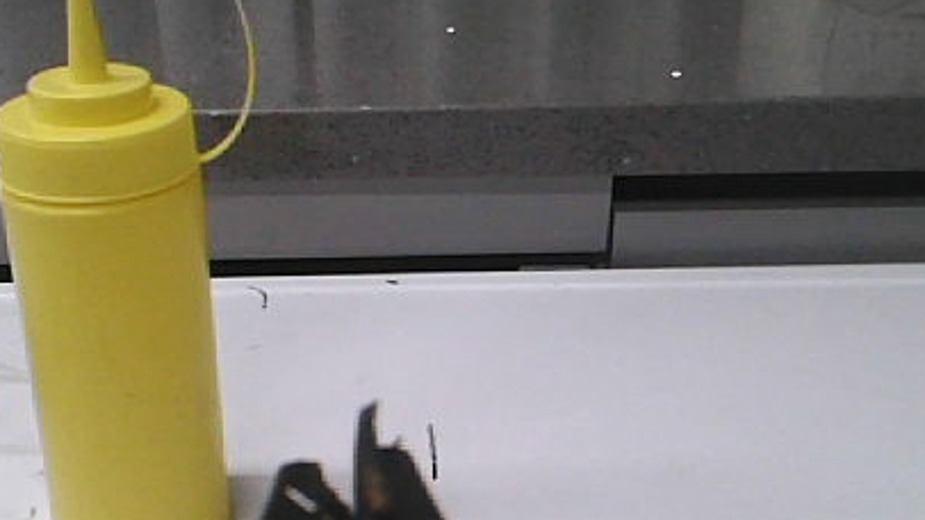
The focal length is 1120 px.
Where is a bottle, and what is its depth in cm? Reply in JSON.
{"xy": [99, 165], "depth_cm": 32.5}
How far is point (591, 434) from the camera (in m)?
0.460
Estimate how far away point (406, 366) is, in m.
0.518
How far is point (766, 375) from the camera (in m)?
0.496
